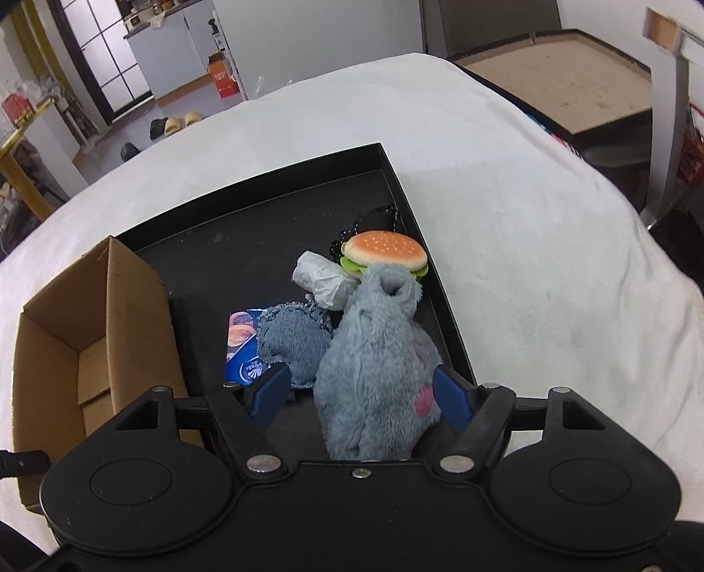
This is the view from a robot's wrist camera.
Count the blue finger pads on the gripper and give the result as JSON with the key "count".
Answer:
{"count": 2}
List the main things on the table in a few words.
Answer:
Black tray, cardboard box, plush toy, hamburger, crumpled white item, blue packet, denim item
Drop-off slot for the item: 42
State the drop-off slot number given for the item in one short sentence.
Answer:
The drop-off slot is number 42.
In this picture, how far from the camera is the blue Vinda tissue pack at pixel (244, 348)?
Answer:
191 mm
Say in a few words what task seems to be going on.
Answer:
Picking up a fuzzy grey-blue item
What depth would a depth sensor at the camera report for the toy hamburger at pixel (385, 251)?
Answer:
183 mm
Let me know the depth of the cardboard box at pixel (97, 317).
Answer:
220 mm
